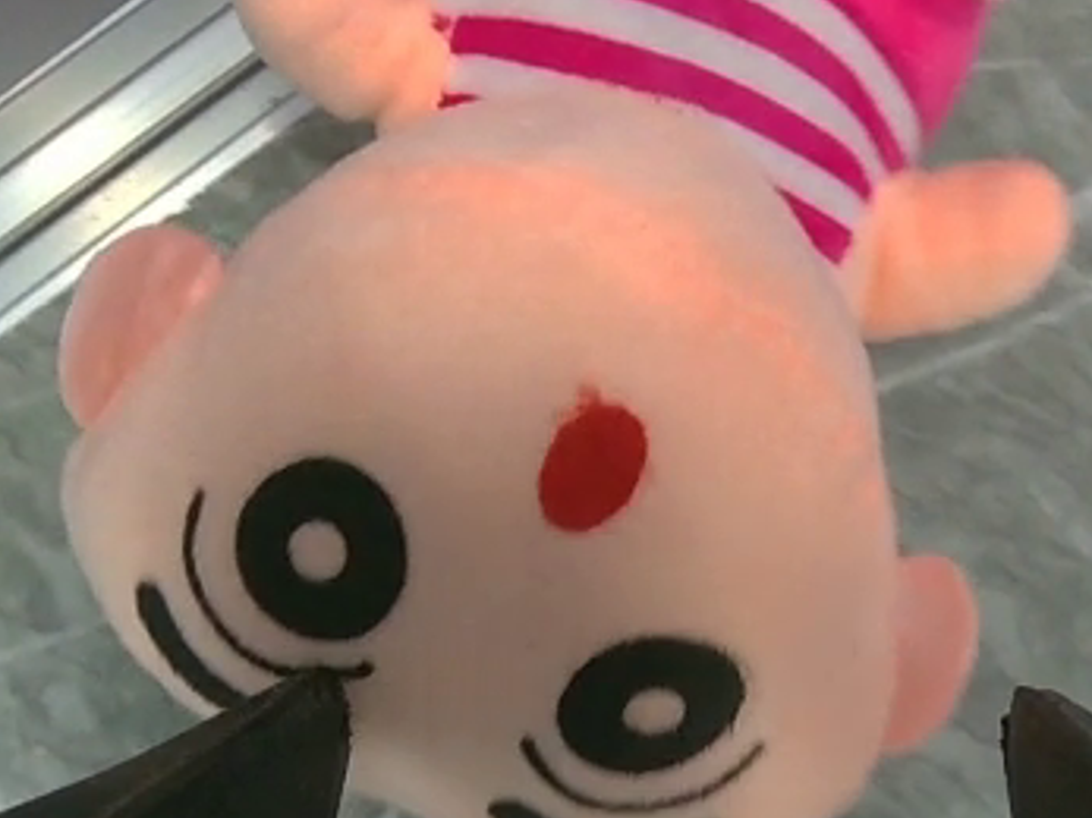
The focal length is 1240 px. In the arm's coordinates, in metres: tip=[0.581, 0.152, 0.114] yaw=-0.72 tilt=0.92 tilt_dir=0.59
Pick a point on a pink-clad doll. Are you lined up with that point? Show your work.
Pink-clad doll: pixel (508, 438)
Where the gripper would land, going straight down: (673, 711)
Offset right in the picture ≈ -0.021 m
Offset up in the picture ≈ 0.032 m
Picture right, in the arm's axes = (cos(yaw), sin(yaw)) = (cos(-0.72), sin(-0.72)) = (0.752, -0.659)
Picture up, in the arm's axes = (-sin(yaw), cos(yaw)) = (0.659, 0.752)
Move = offset right · picture right + offset up · picture up = -0.021 · (0.752, -0.659) + 0.032 · (0.659, 0.752) = (0.005, 0.038) m
Goal = tip + move = (0.581, 0.152) + (0.005, 0.038) = (0.586, 0.190) m
Distance to move = √(0.005² + 0.038²) = 0.038 m
Lined up (within 0.02 m)? 0.038 ≥ 0.02, so no
